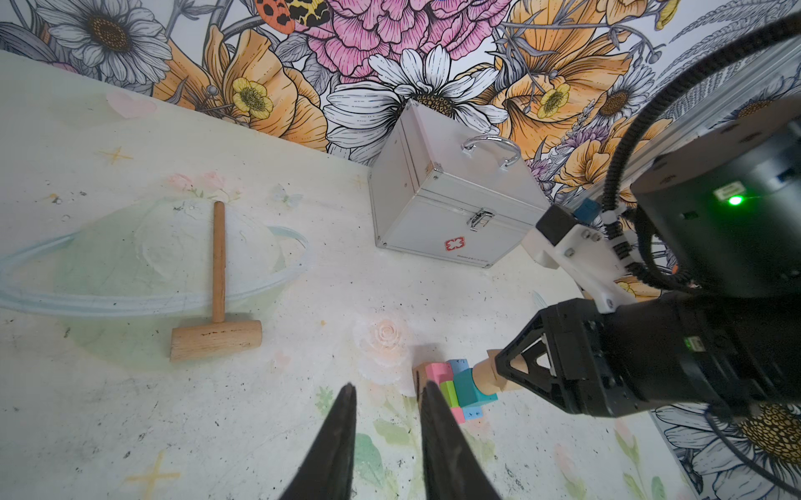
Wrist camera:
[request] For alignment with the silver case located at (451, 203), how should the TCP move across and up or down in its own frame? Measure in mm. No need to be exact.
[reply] 89 millimeters right; 45 millimeters down
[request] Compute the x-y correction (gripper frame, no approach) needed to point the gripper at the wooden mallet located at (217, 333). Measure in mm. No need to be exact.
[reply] 157 millimeters left; 101 millimeters down
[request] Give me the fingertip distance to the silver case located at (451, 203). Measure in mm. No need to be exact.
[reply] Roughly 327 millimeters
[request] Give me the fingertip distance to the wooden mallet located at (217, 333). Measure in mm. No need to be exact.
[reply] Roughly 231 millimeters
